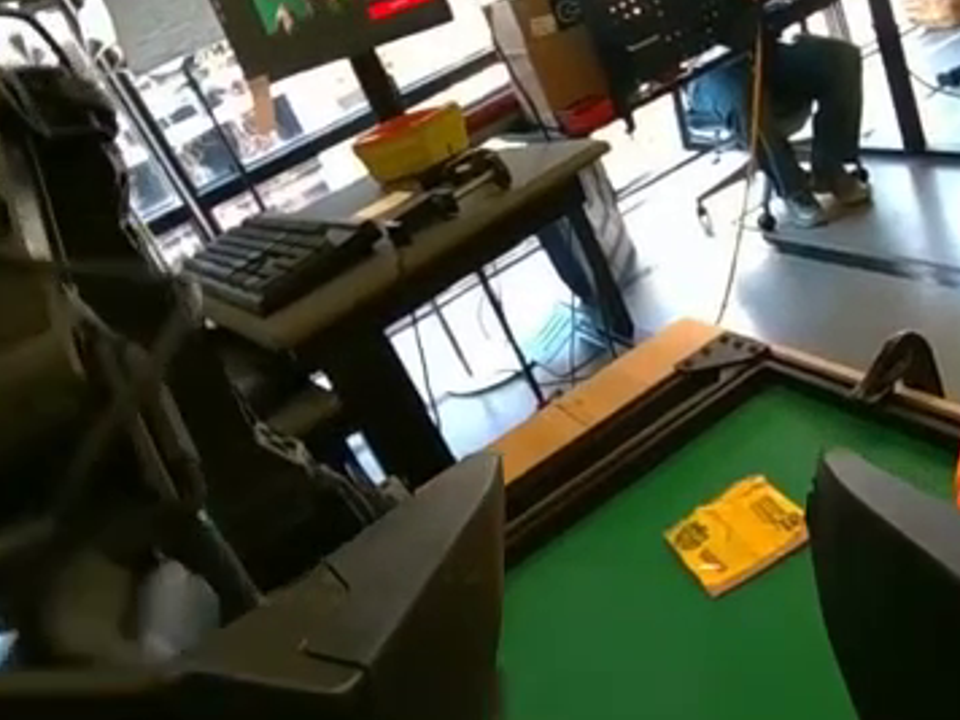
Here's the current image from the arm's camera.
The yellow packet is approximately 7.8 centimeters in width.
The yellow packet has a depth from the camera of 56.1 centimeters.
